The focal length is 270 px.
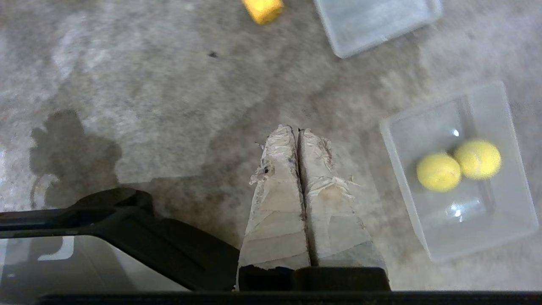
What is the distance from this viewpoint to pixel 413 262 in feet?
1.804

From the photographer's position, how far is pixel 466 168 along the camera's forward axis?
45.9cm

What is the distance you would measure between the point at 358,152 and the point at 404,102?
0.394 feet

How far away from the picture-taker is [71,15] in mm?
494

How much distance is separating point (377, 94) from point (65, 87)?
1.933ft

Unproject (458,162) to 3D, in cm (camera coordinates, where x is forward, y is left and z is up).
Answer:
(46.9, -32.3, -1.4)

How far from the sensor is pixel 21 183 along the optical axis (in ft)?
1.858

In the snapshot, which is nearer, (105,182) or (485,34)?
(485,34)

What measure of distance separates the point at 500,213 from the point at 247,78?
1.754 ft

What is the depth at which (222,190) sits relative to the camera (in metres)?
0.542

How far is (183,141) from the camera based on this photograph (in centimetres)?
52.7

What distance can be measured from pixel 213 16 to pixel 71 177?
0.432m

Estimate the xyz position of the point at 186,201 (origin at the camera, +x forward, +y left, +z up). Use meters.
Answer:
(0.552, 0.175, -0.097)

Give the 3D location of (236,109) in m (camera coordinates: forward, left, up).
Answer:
(0.508, 0.067, 0.082)

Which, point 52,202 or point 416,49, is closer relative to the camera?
point 416,49

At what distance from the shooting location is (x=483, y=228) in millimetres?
491

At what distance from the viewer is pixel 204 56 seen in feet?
1.618

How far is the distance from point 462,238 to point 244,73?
49.5cm

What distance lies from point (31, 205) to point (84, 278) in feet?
1.278

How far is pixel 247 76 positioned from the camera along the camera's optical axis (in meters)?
0.495

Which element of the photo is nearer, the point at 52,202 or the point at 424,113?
the point at 424,113
